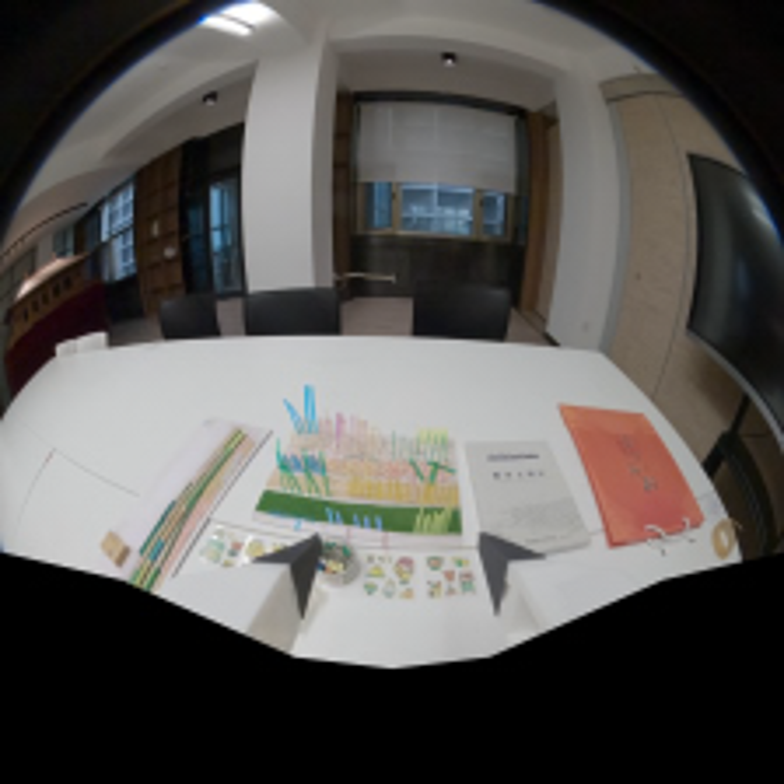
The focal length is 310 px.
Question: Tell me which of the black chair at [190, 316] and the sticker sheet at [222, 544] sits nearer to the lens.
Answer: The sticker sheet.

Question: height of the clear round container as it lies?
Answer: 0.8 inches.

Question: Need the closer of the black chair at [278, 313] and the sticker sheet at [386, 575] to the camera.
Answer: The sticker sheet.

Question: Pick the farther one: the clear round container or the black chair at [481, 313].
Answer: The black chair.

